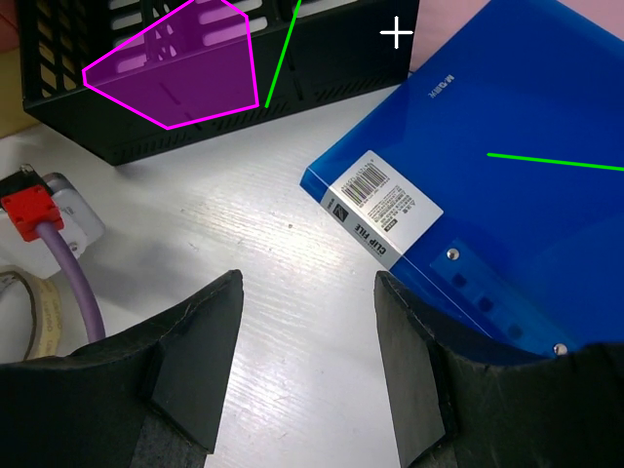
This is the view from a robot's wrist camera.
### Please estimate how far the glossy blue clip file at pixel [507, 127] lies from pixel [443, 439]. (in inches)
10.5

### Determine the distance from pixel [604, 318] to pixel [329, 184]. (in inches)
7.8

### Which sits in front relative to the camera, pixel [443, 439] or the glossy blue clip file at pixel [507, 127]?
pixel [443, 439]

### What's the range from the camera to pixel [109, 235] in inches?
11.9

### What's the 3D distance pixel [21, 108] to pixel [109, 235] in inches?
5.0

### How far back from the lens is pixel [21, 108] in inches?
12.1

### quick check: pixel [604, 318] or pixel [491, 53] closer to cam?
pixel [604, 318]

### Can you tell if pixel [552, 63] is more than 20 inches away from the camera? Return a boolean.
false

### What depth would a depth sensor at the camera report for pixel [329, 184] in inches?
10.8

